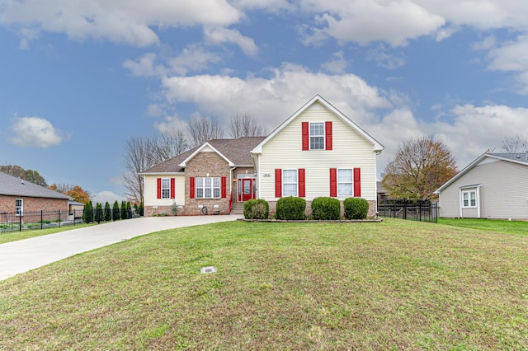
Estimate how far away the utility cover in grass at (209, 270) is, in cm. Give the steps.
Opposite edges: (200, 271), (216, 269)
Physical span: about 31.4 cm
Span in pixels = sqrt((216 - 200)^2 + (271 - 269)^2) = 16 px
Focal length: about 300 px
Distance = focal length * physical span / span in pixels = 300 * 31.4 / 16 = 588.8 cm
